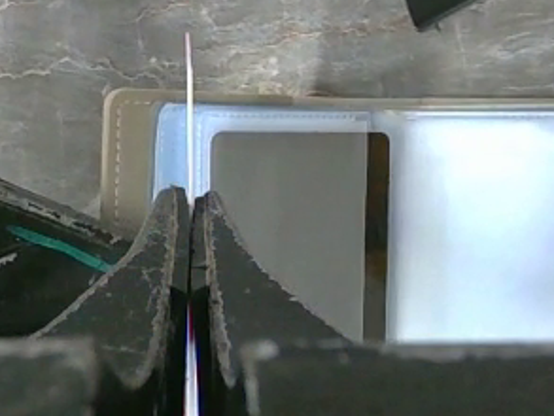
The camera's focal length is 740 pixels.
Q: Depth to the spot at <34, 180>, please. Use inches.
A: 10.3 in, roughly.
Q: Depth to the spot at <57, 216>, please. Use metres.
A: Depth: 0.170 m.
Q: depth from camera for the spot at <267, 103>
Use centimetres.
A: Looks like 23.6 cm.
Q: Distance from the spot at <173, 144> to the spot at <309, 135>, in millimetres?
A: Close to 56 mm.
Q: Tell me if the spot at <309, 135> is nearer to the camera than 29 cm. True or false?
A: True
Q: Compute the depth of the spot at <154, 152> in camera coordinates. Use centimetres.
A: That's 18.9 cm.
